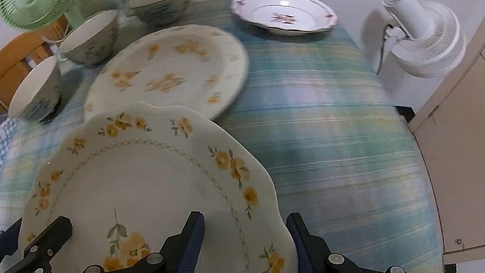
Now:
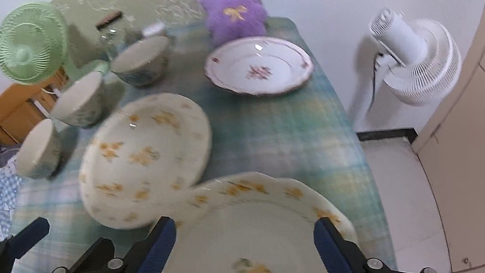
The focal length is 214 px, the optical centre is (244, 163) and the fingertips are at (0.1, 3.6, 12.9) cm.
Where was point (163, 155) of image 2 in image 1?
[187, 80]
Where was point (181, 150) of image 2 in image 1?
[210, 73]
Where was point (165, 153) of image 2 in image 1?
[190, 78]
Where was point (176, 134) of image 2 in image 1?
[203, 60]
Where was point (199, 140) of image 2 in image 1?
[234, 62]
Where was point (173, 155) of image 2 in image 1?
[199, 79]
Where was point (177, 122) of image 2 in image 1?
[205, 49]
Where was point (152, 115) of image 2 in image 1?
[174, 45]
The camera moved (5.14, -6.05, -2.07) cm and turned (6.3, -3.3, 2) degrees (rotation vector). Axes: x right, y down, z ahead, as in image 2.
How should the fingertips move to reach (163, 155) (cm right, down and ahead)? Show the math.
Match in image 1: (187, 80)
Lens distortion: too large to triangulate
Estimated depth ≈ 27.3 cm
Right of the camera ≈ -10.9 cm
Down from the camera ≈ -1.0 cm
Offset = (right, down, depth) - fingertips = (-10.9, -1.0, 27.3) - (0.1, 3.6, 12.9) = (-11.0, -4.6, 14.4) cm
Would closing now pinch that exact spot? no
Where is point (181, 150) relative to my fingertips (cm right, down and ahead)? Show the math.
Match in image 1: (210, 73)
Lens distortion: too large to triangulate
Estimated depth ≈ 26.6 cm
Right of the camera ≈ -8.1 cm
Down from the camera ≈ -1.7 cm
Offset = (right, down, depth) - fingertips = (-8.1, -1.7, 26.6) - (0.1, 3.6, 12.9) = (-8.2, -5.3, 13.7) cm
Would closing now pinch that exact spot? no
